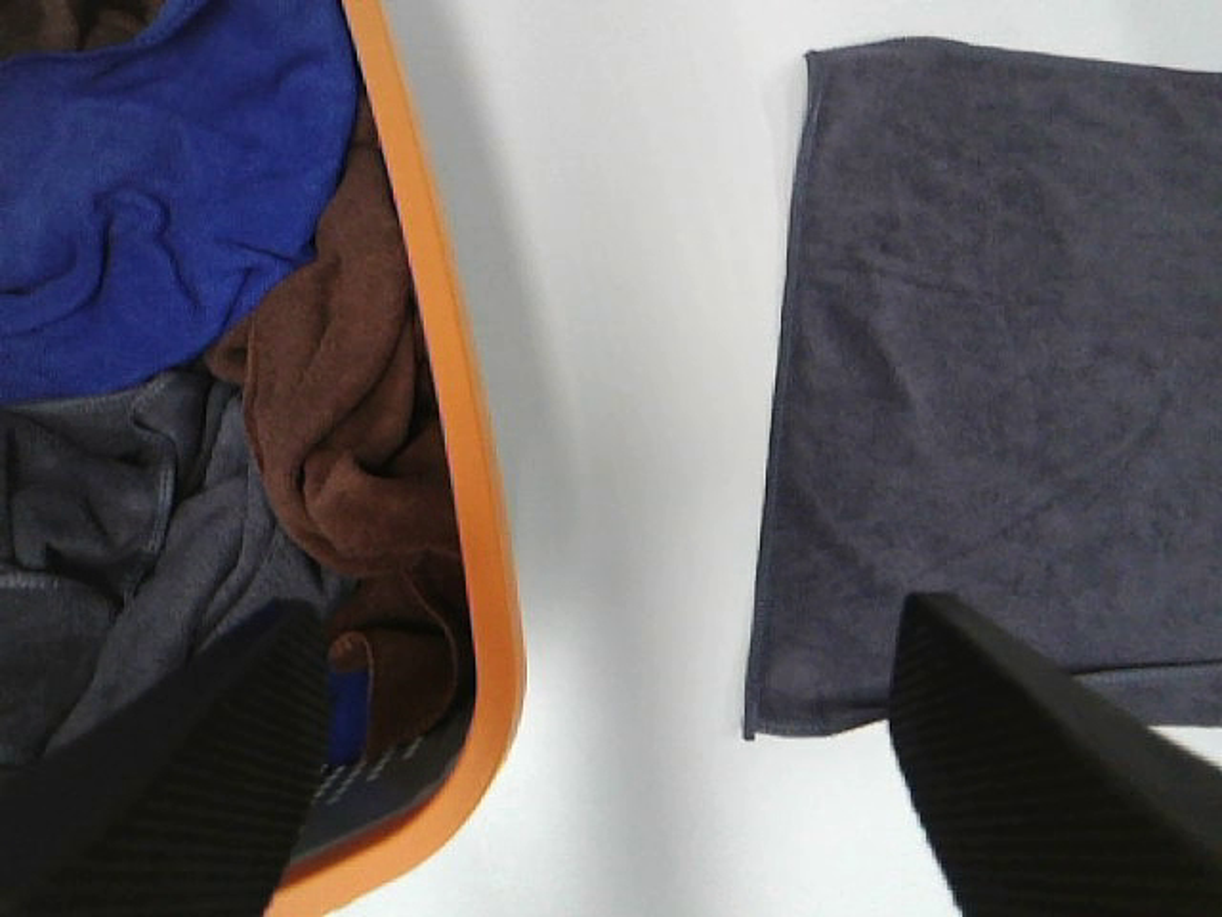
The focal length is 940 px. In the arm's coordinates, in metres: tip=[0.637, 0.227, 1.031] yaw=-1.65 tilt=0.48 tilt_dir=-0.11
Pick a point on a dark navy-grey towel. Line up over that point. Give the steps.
Dark navy-grey towel: at (999, 405)
Spot straight below the gripper: (576, 568)
Offset right in the image: about 0.193 m
Offset up in the image: about 0.079 m
Image right, in the arm's axes = (cos(yaw), sin(yaw)) = (cos(-1.65), sin(-1.65)) = (-0.079, -0.997)
Image up, in the arm's axes = (-sin(yaw), cos(yaw)) = (0.997, -0.079)
Move = offset right * image right + offset up * image up = 0.193 * (-0.079, -0.997) + 0.079 * (0.997, -0.079) = (0.064, -0.199) m
Goal = tip + move = (0.637, 0.227) + (0.064, -0.199) = (0.701, 0.028) m
Length of the move = sqrt(0.064^2 + (-0.199)^2) = 0.209 m
Lined up before the move (within 0.02 m)? 0.209 >= 0.02, so no
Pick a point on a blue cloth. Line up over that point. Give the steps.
Blue cloth: at (172, 161)
Spot straight below the gripper: (576, 568)
Offset right in the image: about -0.167 m
Offset up in the image: about 0.162 m
Image right, in the arm's axes = (cos(yaw), sin(yaw)) = (cos(-1.65), sin(-1.65)) = (-0.079, -0.997)
Image up, in the arm's axes = (-sin(yaw), cos(yaw)) = (0.997, -0.079)
Move = offset right * image right + offset up * image up = -0.167 * (-0.079, -0.997) + 0.162 * (0.997, -0.079) = (0.175, 0.154) m
Goal = tip + move = (0.637, 0.227) + (0.175, 0.154) = (0.812, 0.381) m
Length of the move = sqrt(0.175^2 + 0.154^2) = 0.233 m
Lined up before the move (within 0.02 m)? 0.233 >= 0.02, so no
